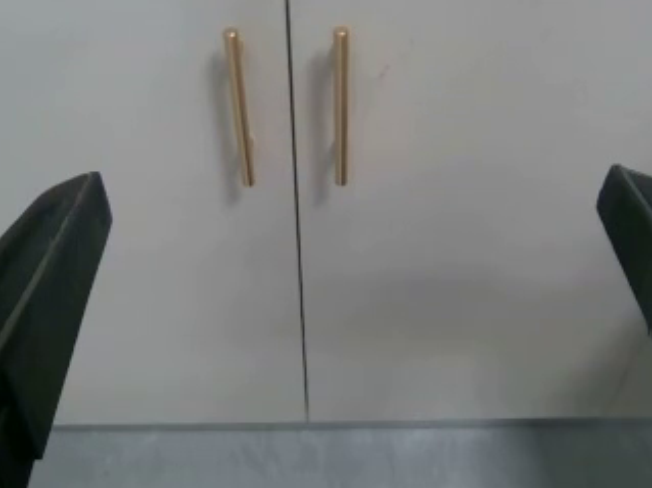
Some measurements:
Q1. What depth does the camera see point x=616, y=411 at? Roughly is fine. Reply in plain English.
A1. Looks like 935 mm.

Q2. If I'm looking through this camera, how far away is point x=213, y=288? Roughly is fine. Reply in plain English.
A2. It's 776 mm away.

Q3. How far away does point x=223, y=348 sit from the point where this was shot? Roughly is fine. Reply in plain English.
A3. Its depth is about 861 mm.

